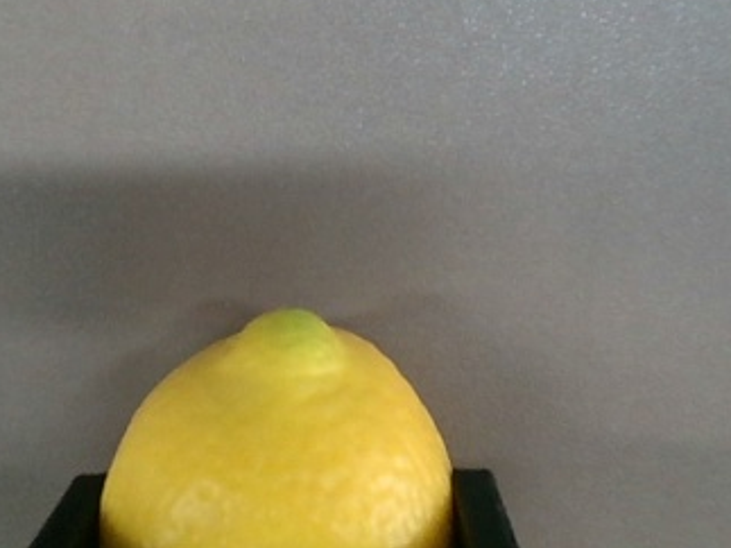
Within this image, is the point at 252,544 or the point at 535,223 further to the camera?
the point at 535,223

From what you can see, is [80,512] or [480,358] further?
[480,358]

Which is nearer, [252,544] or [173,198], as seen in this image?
[252,544]

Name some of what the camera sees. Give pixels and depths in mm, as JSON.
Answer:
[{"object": "lemon", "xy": [279, 537], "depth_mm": 127}]

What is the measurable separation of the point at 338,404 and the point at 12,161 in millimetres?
83

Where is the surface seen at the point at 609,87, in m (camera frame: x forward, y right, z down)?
(0.167, 0.047, -0.036)

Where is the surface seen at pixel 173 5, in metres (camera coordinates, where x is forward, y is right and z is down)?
(0.163, -0.037, -0.051)

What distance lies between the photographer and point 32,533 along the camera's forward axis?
182 millimetres

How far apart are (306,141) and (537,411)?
71 mm

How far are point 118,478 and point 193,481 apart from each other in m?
0.02

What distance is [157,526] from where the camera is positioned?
0.13 m

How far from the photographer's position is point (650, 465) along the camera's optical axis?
0.18 meters

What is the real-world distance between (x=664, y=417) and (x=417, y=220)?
0.209 feet

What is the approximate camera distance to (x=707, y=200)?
0.17m

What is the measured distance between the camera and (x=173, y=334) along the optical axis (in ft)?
0.57

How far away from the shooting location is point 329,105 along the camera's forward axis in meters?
0.17

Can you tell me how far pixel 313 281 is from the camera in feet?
0.57

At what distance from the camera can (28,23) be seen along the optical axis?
163 mm
